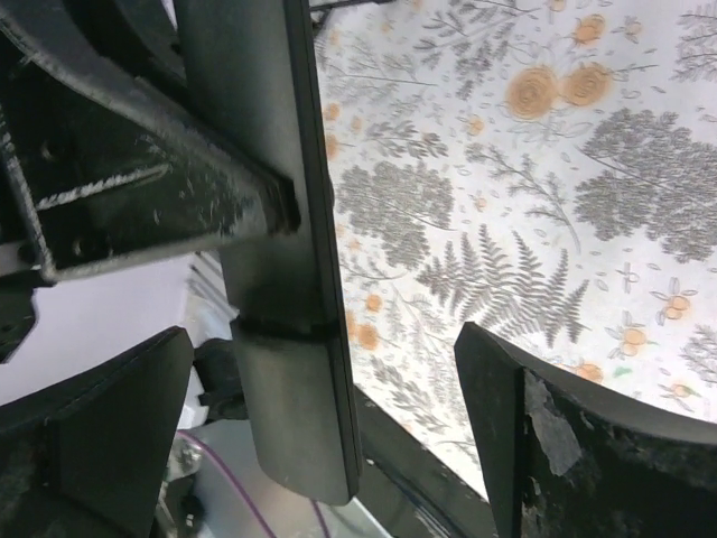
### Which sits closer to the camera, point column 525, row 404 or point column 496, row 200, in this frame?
point column 525, row 404

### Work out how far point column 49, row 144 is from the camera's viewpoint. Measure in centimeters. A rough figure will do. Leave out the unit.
14

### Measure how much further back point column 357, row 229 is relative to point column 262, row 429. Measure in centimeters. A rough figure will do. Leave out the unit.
38

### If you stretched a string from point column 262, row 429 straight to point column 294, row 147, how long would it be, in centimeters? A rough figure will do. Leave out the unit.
9

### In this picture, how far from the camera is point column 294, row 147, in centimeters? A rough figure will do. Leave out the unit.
11

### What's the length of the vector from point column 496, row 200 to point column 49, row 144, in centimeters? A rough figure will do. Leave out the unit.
35

